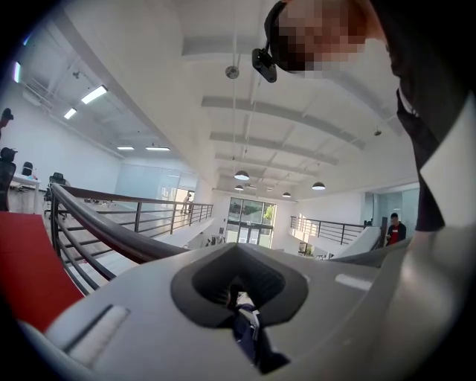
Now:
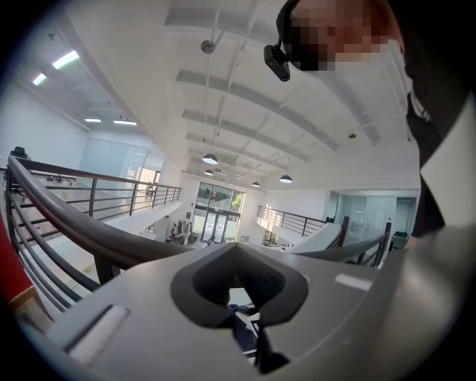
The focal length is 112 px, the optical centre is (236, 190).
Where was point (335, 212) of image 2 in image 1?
[372, 214]
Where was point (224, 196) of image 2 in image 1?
[254, 209]
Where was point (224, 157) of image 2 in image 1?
[252, 171]
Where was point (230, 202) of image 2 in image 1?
[261, 215]
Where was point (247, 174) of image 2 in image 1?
[276, 185]
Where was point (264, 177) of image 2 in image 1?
[294, 186]
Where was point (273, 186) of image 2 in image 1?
[305, 195]
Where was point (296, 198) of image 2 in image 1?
[330, 204]
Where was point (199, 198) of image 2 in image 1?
[231, 213]
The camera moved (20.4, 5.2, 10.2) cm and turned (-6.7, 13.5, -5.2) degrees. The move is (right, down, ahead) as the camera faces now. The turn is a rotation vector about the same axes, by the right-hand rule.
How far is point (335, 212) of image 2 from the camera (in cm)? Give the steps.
Same point in image 1: (372, 214)
Lens distortion: too large to triangulate
Depth by eye: about 410.2 cm
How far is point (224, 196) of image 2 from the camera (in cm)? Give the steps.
Same point in image 1: (254, 209)
Lens distortion: small
Corrected for the turn = (254, 209) rotated by (6.7, -13.5, 5.2) degrees = (226, 196)
Shift in x = 226 - 224 = 2 px, too small to triangulate
Depth by eye: about 733.7 cm
